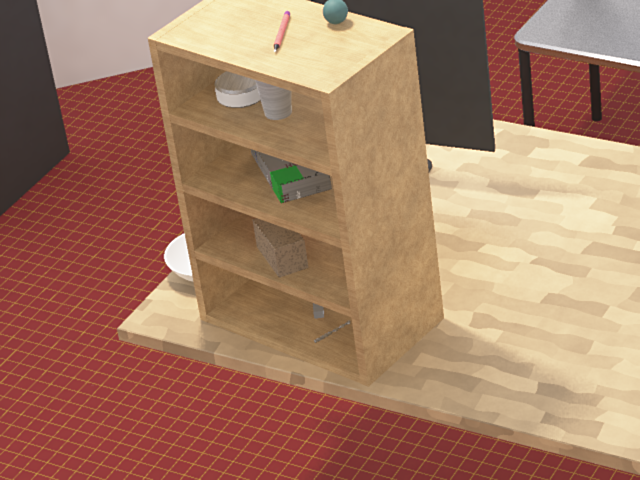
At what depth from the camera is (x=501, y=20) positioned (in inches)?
246.95

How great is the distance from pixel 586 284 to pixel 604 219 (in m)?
0.21

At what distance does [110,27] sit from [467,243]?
2.42m

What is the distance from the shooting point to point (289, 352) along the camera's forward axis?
149.96 inches

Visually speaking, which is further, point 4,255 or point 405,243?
point 4,255

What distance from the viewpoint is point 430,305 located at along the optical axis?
12.462 feet

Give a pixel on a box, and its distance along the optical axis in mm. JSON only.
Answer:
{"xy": [280, 247], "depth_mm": 3699}

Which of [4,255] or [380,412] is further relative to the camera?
[4,255]

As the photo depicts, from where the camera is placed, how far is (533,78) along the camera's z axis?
19.620 feet

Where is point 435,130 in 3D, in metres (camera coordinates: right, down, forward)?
(0.223, -0.212, 4.116)

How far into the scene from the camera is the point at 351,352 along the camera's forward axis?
3.77 metres

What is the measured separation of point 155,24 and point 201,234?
97.66 inches

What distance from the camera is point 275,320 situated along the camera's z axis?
387.4 centimetres

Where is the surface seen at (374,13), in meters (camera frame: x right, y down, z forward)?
(0.103, -0.427, 4.014)

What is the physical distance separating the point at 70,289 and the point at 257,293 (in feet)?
5.06

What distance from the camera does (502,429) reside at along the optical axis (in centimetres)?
358.4

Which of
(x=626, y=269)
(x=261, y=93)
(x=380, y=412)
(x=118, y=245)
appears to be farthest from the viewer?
(x=118, y=245)

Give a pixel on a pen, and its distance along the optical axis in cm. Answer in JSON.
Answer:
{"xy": [281, 30], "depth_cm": 354.0}

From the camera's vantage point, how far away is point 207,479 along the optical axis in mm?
4733
